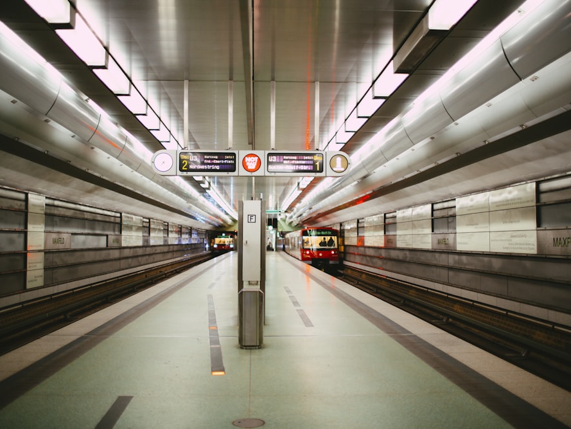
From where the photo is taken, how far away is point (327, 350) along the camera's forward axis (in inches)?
196

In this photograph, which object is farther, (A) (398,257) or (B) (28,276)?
(A) (398,257)

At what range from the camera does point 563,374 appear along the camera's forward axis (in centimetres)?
486

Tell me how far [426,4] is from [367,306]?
238 inches

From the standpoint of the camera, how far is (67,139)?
607cm

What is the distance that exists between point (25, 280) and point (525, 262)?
11008 mm

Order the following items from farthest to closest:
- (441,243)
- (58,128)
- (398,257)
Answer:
(398,257) > (441,243) > (58,128)

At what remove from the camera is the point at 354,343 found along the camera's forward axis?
5288mm

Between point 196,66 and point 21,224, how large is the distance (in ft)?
19.2

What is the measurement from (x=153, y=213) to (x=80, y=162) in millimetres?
9585

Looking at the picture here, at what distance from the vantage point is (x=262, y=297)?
17.2 feet

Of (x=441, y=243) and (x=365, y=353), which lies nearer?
(x=365, y=353)

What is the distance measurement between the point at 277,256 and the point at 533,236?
82.0ft

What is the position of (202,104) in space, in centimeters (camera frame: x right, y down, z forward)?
(-182, -239, 765)

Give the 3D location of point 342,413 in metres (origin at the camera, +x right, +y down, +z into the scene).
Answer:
(0.53, 1.84, 3.25)

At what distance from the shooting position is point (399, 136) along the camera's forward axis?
6786 millimetres

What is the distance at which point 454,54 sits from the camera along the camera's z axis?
520 cm

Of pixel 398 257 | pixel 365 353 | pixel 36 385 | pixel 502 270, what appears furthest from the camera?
pixel 398 257

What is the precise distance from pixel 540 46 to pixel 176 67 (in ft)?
16.6

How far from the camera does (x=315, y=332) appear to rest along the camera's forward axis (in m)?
5.94

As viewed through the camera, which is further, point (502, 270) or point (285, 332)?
point (502, 270)

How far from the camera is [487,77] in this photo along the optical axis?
13.9 ft

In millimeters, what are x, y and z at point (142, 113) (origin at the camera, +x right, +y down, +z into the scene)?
(-3045, -2155, 7504)
